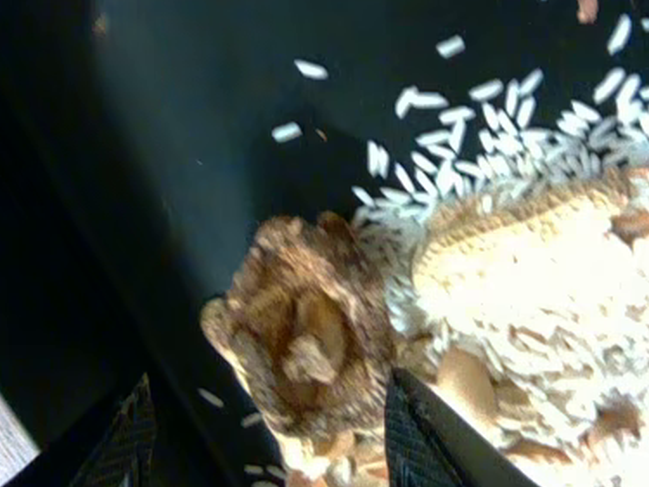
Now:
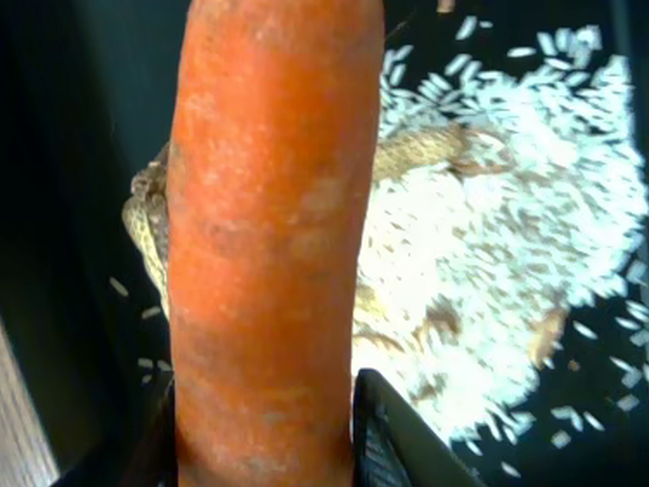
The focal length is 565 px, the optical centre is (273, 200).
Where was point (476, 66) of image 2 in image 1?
[638, 81]
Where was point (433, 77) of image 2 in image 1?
[576, 106]
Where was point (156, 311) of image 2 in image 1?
[256, 418]
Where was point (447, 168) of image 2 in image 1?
[610, 231]
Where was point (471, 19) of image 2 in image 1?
[626, 21]
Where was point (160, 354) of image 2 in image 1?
[268, 459]
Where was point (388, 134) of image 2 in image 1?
[522, 192]
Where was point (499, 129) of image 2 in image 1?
out of view
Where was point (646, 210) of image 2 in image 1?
out of view
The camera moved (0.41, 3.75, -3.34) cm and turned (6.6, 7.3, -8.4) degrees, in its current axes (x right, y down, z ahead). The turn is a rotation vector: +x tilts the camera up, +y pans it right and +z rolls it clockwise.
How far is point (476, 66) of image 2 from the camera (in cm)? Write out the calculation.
In image 1: (638, 81)
Lens distortion: small
With the camera's turn undone = (638, 81) rotated by (-6.6, -7.3, 8.4) degrees = (547, 198)
Parallax in y = 198 - 66 = 132 px
Pixels from centre = 198 - 200 = -2 px
Depth = (focal length × move down - pixels from centre × move ahead) / parallax = (565 × 3.75 - (-2) × (-3.34)) / 132 = (2118.75 - 6.68) / 132 = 2112.07 / 132 = 16.0 cm
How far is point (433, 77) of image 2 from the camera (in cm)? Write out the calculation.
In image 1: (576, 106)
Lens distortion: small
With the camera's turn undone = (576, 106) rotated by (-6.6, -7.3, 8.4) degrees = (492, 212)
Parallax in y = 212 - 77 = 135 px
Pixels from centre = 212 - 200 = 12 px
Depth = (focal length × move down - pixels from centre × move ahead) / parallax = (565 × 3.75 - 12 × (-3.34)) / 135 = (2118.75 - (-40.08)) / 135 = 2158.83 / 135 = 16.0 cm
